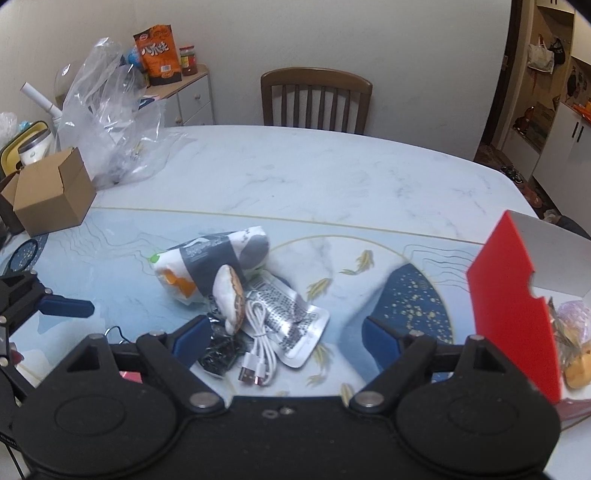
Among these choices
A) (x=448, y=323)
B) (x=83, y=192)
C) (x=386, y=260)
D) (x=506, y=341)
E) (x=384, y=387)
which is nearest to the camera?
(x=384, y=387)

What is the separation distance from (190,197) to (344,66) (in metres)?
0.940

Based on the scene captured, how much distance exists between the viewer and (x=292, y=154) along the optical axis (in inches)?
19.73

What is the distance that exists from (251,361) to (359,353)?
102 mm

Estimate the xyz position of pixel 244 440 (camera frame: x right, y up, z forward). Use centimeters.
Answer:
(-0.9, -3.7, 4.1)

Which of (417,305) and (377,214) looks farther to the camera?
(377,214)

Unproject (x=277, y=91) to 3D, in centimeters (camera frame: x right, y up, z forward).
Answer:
(-7.5, 63.8, 107.2)

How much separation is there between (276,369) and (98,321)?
0.211 m

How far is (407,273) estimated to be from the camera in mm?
315

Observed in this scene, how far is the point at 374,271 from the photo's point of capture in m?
0.316

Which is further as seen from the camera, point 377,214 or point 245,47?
point 245,47

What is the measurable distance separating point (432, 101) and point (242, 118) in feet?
2.856

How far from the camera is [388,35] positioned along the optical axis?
84.7cm

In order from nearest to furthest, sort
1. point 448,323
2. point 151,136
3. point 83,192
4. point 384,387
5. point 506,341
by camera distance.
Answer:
point 384,387 < point 506,341 < point 448,323 < point 83,192 < point 151,136

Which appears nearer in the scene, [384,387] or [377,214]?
[384,387]

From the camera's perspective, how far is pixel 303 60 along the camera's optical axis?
3.224 ft

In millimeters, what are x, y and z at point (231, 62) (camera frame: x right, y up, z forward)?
(-268, 772, 1009)

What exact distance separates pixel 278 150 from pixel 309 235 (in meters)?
0.233

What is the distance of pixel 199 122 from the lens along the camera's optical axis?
1.064m

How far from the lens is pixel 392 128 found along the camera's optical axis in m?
1.142

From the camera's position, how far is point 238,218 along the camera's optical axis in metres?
0.374

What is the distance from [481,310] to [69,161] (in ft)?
1.986

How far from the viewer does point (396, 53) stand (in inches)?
35.38
